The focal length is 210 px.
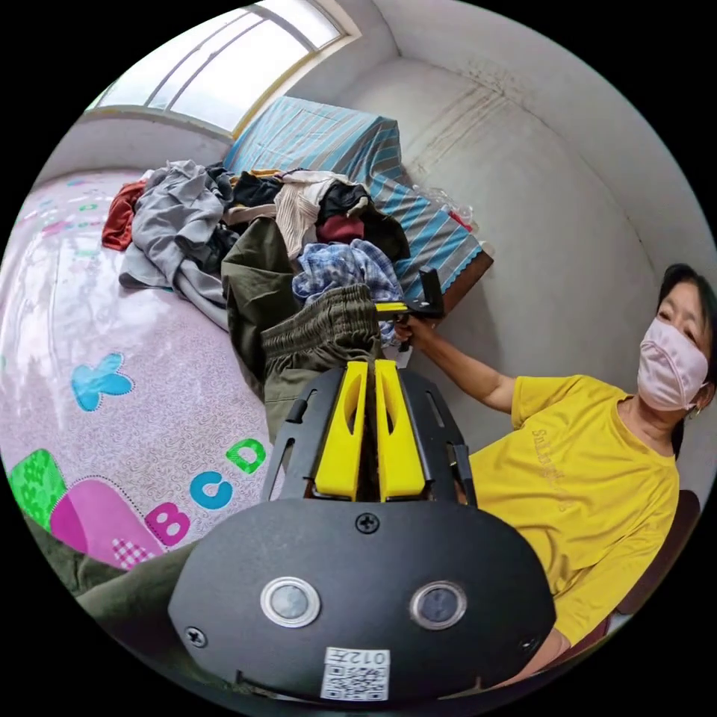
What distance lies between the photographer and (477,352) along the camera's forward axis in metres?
1.812

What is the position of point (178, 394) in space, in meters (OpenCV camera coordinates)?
(-0.254, 0.043, 0.228)

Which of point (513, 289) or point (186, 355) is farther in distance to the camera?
point (513, 289)

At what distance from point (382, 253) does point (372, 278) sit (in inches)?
6.43

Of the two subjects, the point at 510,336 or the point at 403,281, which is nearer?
the point at 403,281

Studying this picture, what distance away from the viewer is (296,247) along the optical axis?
60.8cm

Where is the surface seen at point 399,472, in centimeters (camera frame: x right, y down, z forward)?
(1.4, 3.7, 6.6)

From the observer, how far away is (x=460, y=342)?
1828 millimetres

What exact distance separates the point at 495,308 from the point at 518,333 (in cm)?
34.0

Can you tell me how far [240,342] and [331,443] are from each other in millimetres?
311

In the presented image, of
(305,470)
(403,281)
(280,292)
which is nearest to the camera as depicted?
(305,470)

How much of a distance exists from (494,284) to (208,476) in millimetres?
2117

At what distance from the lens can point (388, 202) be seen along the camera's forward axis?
3.392 ft

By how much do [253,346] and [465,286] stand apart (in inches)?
46.18

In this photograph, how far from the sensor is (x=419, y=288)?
1159mm

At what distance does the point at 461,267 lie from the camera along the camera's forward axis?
1055 millimetres

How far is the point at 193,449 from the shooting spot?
0.647 feet

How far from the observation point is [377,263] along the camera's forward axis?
0.765 meters

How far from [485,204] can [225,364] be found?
85.60 inches

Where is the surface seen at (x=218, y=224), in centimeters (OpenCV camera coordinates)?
(-44.5, -43.6, 48.4)

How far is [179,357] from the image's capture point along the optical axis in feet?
0.856

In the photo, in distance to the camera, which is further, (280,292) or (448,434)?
(280,292)

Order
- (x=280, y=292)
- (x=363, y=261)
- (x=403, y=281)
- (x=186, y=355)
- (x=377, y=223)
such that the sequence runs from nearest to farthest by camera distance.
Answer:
(x=186, y=355) → (x=280, y=292) → (x=363, y=261) → (x=377, y=223) → (x=403, y=281)
